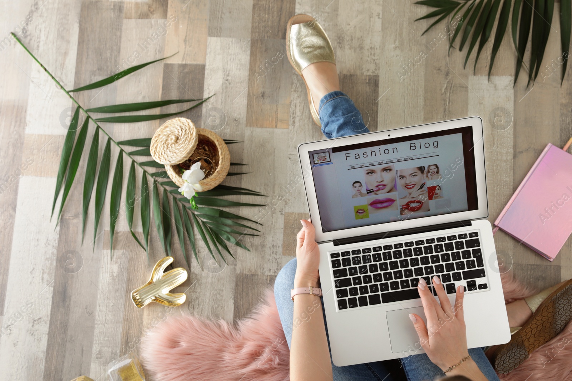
longest dimension the laptop keyboard at pixel <406, 269>

About 10.4 in.

The laptop at pixel <403, 235>: how wide?

About 12.0 in.

Given the laptop keyboard at pixel <406, 269> and the gold cactus figurine at pixel <161, 286>, return the one closer to the camera.

The laptop keyboard.

